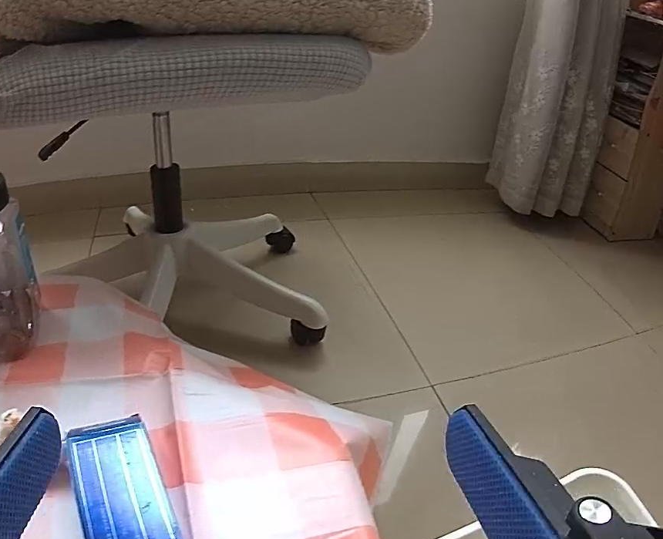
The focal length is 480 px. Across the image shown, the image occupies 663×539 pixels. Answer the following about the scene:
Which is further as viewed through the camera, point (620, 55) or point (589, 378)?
point (620, 55)

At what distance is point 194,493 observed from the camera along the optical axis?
11.31 inches

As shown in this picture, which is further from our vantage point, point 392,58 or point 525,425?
point 392,58

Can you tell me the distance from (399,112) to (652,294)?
90.3 cm

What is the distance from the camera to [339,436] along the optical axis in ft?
1.19

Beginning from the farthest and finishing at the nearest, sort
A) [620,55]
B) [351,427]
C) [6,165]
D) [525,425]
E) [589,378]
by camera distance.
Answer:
[620,55], [6,165], [589,378], [525,425], [351,427]

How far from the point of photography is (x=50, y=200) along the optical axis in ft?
3.70

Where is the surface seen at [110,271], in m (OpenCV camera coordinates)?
(-0.384, 0.003, 0.768)

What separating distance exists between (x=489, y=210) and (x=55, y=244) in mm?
1219

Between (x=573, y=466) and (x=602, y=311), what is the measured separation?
0.50 meters

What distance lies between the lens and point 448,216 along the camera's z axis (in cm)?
133.1

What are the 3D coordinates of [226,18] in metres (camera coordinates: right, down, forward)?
(-0.099, -0.259, 0.432)

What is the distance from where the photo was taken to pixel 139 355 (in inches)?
15.27

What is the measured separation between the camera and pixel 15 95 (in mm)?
343

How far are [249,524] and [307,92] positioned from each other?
0.43 m

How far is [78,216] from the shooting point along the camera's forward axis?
1.14 metres

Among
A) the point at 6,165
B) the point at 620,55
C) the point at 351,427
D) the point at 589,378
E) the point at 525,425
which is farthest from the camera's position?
the point at 620,55

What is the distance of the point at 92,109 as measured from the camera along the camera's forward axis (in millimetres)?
393

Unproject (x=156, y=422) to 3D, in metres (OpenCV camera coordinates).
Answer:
(-0.132, 0.119, 0.334)

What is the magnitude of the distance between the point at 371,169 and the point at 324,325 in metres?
0.73

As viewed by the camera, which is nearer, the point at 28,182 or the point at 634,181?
the point at 28,182

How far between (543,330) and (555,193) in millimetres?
531

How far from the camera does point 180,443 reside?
0.32m
